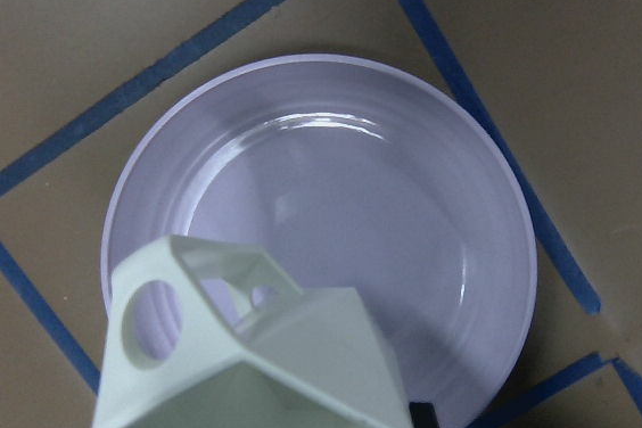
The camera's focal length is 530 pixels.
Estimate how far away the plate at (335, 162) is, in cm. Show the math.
Real size ≈ 19.4 cm
Opposite edges: (139, 145), (534, 296)
Size in pixels = √((534 − 139)² + (296 − 145)²) = 423 px
Distance from the camera = focal length × real size ÷ size in pixels = 530 × 19.4 ÷ 423 = 24.3 cm
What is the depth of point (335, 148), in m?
0.255
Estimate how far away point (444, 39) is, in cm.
24.9
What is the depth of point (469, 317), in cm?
26.6
